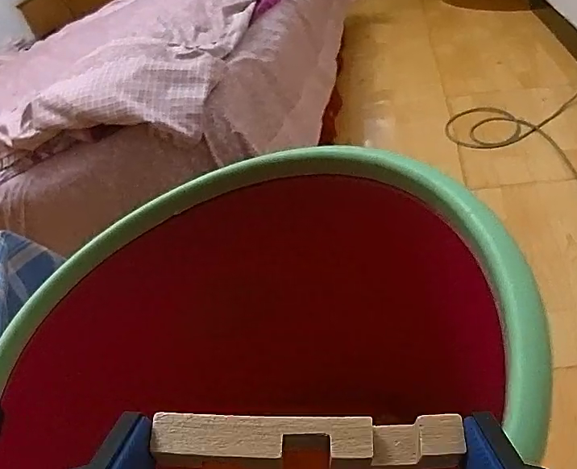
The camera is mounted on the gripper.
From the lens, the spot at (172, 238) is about 27.0 centimetres away.
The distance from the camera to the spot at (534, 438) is 11.4 centimetres.
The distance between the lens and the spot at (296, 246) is 26.8 centimetres.
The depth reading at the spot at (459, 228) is 17.3 centimetres.
